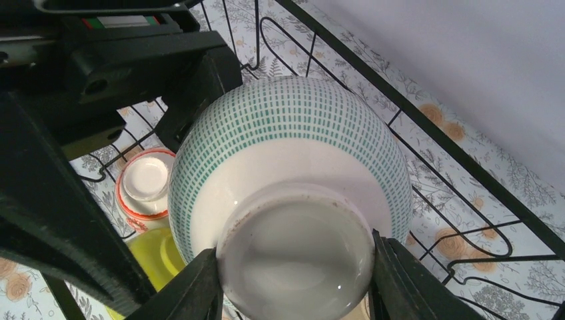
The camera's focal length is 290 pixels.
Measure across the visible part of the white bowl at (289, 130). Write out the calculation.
True size ~ 8.9 cm
Edge pixels: (171, 176), (401, 153)
Size in the image = sqrt((401 - 171)**2 + (176 - 153)**2) = 231 px
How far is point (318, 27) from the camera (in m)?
0.287
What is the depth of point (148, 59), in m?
0.103
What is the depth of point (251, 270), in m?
0.087
